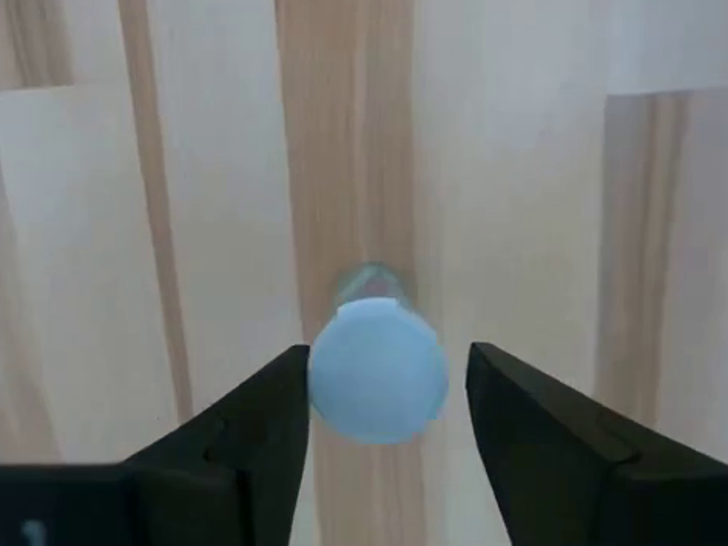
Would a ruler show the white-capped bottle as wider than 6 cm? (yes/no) No.
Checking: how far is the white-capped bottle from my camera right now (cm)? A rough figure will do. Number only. 9
